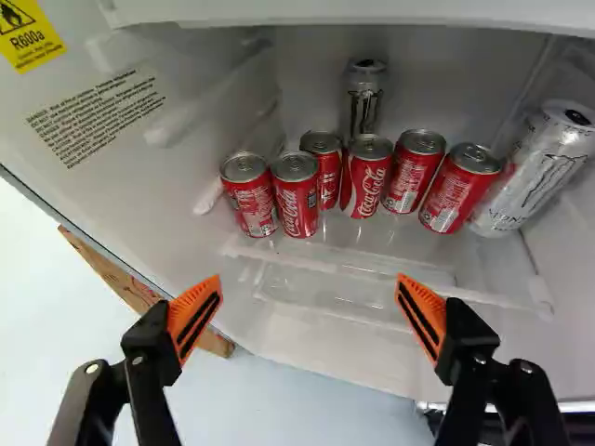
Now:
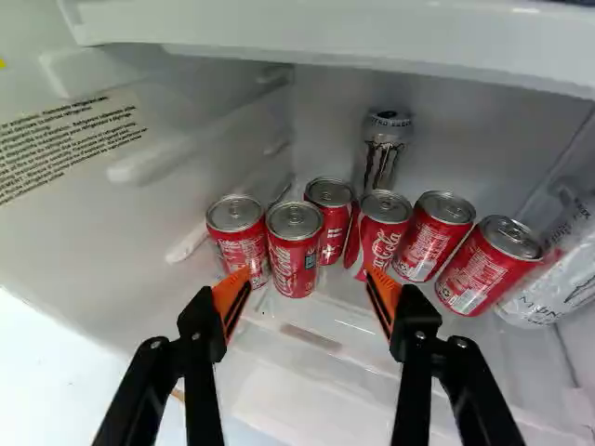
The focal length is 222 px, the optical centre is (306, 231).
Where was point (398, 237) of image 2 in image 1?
[383, 172]
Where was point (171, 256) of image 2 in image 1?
[197, 209]
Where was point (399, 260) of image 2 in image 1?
[387, 197]
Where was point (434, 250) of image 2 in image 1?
[415, 181]
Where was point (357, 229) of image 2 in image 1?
[348, 171]
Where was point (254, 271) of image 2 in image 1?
[265, 218]
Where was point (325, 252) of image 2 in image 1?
[323, 197]
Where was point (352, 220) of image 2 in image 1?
[343, 164]
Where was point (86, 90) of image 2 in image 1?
[122, 66]
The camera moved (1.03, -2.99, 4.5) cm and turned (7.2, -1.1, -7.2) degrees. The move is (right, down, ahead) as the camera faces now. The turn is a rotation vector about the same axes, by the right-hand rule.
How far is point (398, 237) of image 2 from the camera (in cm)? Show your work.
In image 1: (383, 172)
Lens distortion: small
Without the rotation = (383, 172) rotated by (-7.2, 1.1, 7.2) degrees = (391, 211)
Disparity in y = 211 − 237 = -26 px
Pixels from centre = 211 − 231 = -20 px
Depth = (focal length × move down − pixels from centre × move ahead) / disparity = (222 × (-2.99) − (-20) × 4.5) / (-26) = (-663.78 − (-90)) / (-26) = -573.78 / (-26) = 22.1 cm
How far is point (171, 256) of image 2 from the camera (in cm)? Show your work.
In image 1: (197, 209)
Lens distortion: small
Without the rotation = (197, 209) rotated by (-7.2, 1.1, 7.2) degrees = (205, 224)
Disparity in x = 205 − 171 = 34 px
Pixels from centre = 205 − 306 = -101 px
Depth = (focal length × move right − pixels from centre × move ahead) / disparity = (222 × 1.03 − (-101) × 4.5) / 34 = (228.66 − (-454.5)) / 34 = 683.16 / 34 = 20.1 cm
